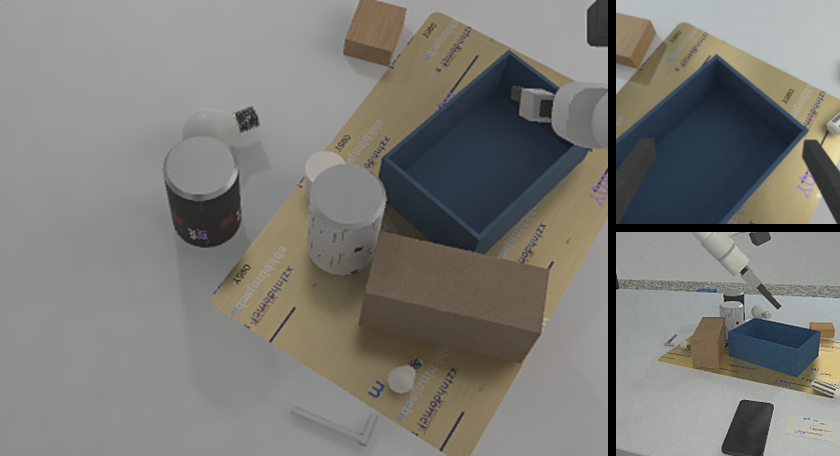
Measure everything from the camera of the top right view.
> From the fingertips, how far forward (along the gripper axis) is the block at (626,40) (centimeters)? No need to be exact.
24
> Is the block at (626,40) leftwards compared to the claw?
Yes.
